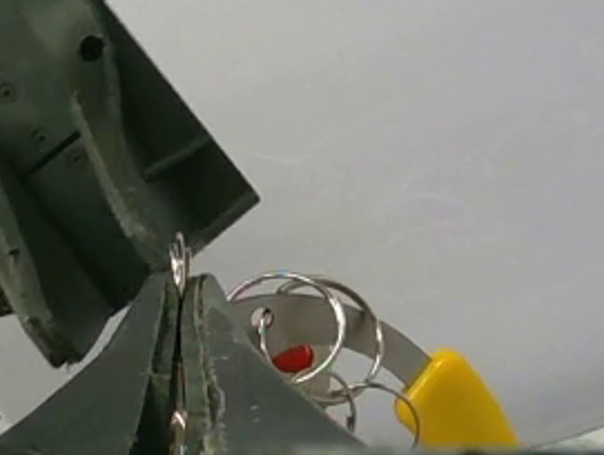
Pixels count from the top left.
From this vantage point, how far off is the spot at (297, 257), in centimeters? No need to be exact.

82 cm

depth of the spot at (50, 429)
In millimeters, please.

81 mm

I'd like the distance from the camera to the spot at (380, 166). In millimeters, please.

806 mm

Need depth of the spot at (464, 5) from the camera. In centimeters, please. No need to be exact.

78 cm

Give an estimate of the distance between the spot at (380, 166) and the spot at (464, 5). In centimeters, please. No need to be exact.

16 cm

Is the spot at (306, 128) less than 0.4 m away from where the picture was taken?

no

